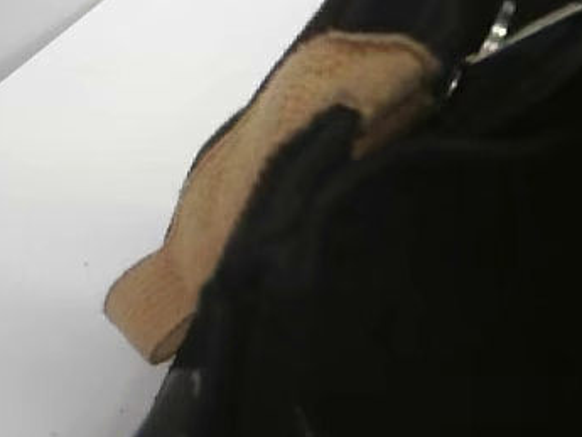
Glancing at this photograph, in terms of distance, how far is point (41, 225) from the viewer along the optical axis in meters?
0.420

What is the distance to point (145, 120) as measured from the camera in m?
0.514

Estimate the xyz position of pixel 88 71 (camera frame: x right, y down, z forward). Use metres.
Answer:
(-0.141, -0.102, 0.568)

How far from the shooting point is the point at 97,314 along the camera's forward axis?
1.205ft

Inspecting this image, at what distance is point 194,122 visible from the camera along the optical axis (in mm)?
516

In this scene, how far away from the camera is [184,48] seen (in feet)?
1.983

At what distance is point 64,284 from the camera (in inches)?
15.09

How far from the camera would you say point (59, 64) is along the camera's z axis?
0.574m

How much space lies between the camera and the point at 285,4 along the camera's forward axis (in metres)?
0.681

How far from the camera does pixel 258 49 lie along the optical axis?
606mm
